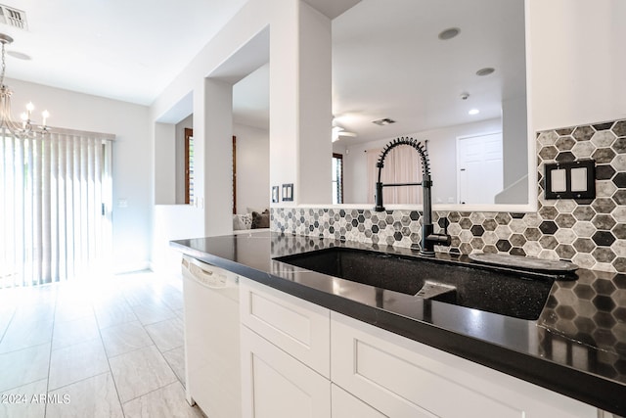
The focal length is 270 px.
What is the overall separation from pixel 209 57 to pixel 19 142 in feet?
9.76

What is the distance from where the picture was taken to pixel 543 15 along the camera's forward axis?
0.84 metres

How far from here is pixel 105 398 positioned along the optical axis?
1.59 m

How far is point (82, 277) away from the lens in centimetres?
404

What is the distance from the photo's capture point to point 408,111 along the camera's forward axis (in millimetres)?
4926

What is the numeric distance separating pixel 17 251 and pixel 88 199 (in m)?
1.01

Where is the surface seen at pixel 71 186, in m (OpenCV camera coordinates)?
(-3.49, -0.33, 3.93)

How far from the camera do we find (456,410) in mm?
486

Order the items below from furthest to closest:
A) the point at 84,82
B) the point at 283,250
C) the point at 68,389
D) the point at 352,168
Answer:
the point at 352,168 → the point at 84,82 → the point at 68,389 → the point at 283,250

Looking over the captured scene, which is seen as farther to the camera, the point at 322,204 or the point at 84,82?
the point at 84,82

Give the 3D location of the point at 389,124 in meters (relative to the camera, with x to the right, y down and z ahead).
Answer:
(1.64, -1.79, 5.80)

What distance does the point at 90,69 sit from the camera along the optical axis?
335 cm

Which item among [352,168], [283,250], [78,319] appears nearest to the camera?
[283,250]

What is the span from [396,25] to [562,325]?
2805 mm

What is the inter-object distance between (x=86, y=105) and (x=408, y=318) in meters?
5.35

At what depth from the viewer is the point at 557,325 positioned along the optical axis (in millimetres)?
457

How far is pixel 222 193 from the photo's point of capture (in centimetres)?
285

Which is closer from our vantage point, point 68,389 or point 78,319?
point 68,389

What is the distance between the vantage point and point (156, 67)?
3.31 metres

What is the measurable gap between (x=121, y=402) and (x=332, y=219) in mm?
1603

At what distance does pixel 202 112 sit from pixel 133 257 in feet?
10.1

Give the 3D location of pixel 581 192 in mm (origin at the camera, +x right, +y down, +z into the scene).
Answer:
(781, -48, 791)

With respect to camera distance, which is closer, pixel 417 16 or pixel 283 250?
pixel 283 250
